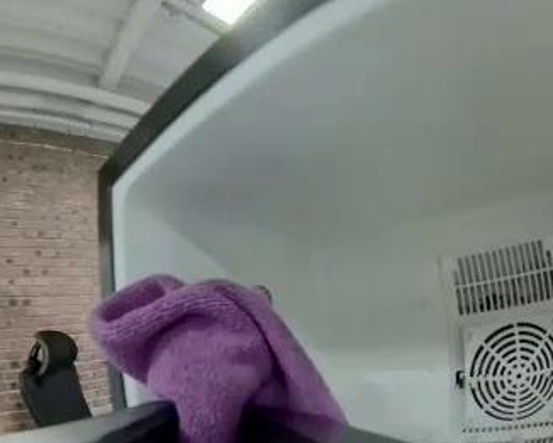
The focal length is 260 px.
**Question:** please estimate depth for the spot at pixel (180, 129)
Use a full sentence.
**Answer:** From the lens, the spot at pixel (180, 129) is about 3.4in away.

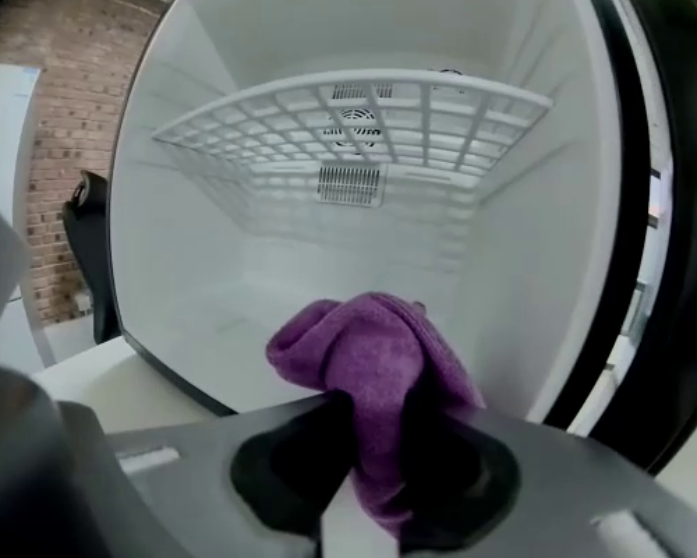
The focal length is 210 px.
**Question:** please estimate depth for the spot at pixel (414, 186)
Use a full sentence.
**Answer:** From the lens, the spot at pixel (414, 186) is about 9.7in away.

